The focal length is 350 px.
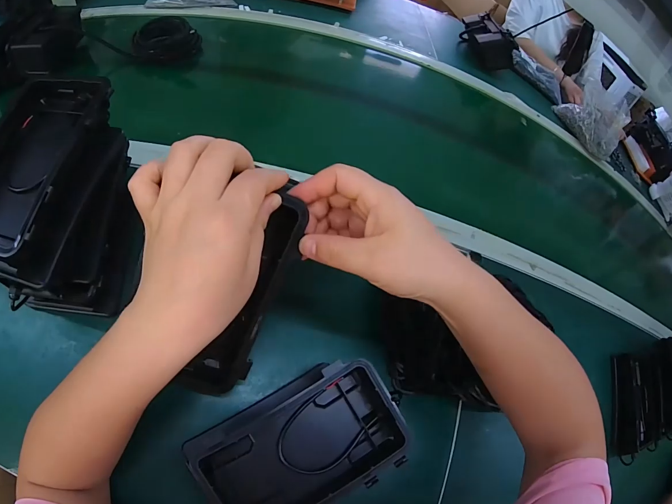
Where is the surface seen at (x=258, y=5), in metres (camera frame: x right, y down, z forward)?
(-0.130, -0.557, 0.638)

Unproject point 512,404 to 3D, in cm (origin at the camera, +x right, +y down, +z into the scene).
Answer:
(16.2, 12.3, 26.1)

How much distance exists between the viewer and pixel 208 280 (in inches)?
6.92

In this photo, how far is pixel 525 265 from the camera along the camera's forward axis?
49.0 centimetres

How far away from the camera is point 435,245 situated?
0.776 ft

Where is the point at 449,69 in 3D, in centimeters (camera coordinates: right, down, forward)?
(27.7, -40.5, 69.2)

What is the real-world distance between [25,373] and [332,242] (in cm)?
36.4

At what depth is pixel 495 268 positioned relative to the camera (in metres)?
0.46

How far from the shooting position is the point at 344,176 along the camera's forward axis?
0.24 m

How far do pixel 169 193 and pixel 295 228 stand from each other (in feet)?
0.31

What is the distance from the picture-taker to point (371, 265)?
229 mm

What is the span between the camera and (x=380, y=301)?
369 mm

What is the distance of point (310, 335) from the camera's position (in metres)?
0.36

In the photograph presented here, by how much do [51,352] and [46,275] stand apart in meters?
0.15

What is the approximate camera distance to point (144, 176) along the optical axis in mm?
188
